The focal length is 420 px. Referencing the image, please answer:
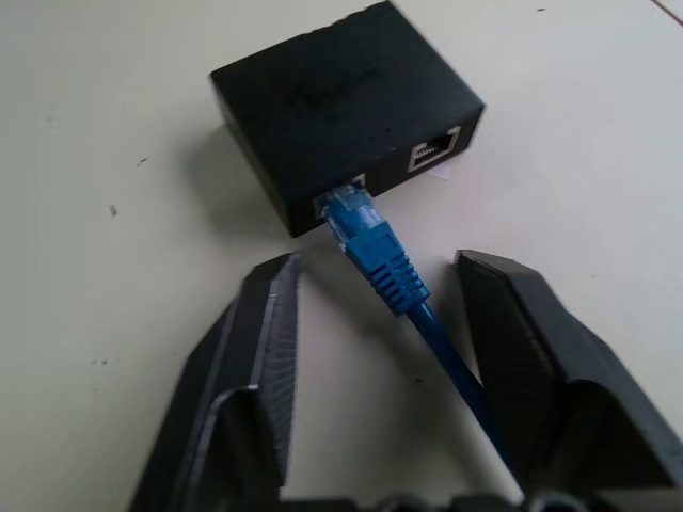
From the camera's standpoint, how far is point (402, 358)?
9.4 centimetres

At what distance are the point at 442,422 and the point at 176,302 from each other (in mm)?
66

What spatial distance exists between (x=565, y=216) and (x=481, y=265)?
34mm

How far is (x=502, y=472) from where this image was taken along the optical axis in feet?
0.27

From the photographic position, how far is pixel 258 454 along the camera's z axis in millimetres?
66

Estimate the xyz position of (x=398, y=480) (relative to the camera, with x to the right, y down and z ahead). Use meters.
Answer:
(0.012, 0.045, 0.084)

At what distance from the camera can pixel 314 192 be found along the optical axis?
0.09 metres

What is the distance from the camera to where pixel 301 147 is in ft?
0.31

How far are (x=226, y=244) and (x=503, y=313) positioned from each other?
0.07 metres

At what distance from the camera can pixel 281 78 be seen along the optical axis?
103 millimetres

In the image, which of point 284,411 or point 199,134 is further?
point 199,134

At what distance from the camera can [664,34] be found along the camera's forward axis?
0.425 ft

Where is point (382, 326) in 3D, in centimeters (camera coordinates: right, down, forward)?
(1.1, 1.6, 9.8)

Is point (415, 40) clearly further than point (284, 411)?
Yes

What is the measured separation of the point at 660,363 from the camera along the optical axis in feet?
0.30

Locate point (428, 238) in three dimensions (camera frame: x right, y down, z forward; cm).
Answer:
(2.3, -0.4, 10.6)

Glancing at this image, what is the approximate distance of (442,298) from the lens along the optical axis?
0.10 metres

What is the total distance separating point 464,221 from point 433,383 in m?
0.04

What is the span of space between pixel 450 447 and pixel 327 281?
0.149 feet

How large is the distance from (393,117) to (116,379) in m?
0.09
